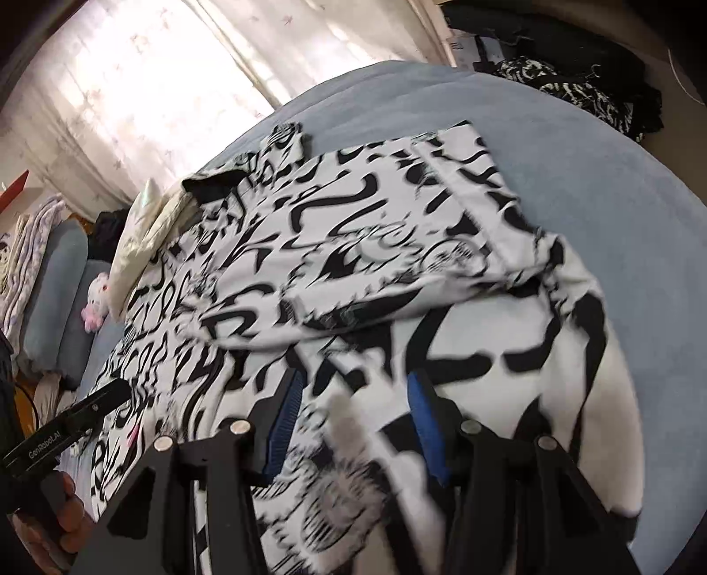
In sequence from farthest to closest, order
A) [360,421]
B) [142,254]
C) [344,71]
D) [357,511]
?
[344,71] → [142,254] → [360,421] → [357,511]

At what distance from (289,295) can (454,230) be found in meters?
0.139

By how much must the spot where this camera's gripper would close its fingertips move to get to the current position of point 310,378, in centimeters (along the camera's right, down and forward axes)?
(-3.0, 1.1, 3.8)

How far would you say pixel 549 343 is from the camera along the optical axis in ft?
0.357

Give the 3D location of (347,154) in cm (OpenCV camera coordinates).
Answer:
(-1.3, -22.3, 36.3)

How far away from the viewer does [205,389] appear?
196mm

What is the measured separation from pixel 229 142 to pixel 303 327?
1.400 metres

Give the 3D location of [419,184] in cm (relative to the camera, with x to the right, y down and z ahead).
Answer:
(6.0, -11.2, 23.3)

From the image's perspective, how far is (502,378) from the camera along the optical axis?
112 millimetres

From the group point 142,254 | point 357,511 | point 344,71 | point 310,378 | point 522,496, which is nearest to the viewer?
point 522,496

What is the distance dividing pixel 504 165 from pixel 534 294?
0.160 meters

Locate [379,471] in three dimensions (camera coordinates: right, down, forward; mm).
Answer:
(11, 79, 111)

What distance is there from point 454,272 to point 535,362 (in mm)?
71

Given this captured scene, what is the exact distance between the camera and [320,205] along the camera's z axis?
0.982 ft

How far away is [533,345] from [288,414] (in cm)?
11.7

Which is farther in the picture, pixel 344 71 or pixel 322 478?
pixel 344 71

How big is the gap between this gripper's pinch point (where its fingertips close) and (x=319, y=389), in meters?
0.041

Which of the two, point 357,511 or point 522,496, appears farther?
point 357,511

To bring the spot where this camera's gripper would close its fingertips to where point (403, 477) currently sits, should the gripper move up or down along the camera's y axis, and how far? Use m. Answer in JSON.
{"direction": "down", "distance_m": 0.041}

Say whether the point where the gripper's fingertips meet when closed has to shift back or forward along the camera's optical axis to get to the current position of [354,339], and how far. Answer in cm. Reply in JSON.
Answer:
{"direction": "forward", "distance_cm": 4.6}

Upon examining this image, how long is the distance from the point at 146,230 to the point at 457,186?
1.851 feet

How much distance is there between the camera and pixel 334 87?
756mm

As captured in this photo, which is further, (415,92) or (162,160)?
(162,160)

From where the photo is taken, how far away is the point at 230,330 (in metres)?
0.232

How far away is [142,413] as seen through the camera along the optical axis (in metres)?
0.243

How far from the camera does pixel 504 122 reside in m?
0.254

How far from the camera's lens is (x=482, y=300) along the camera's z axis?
149 millimetres
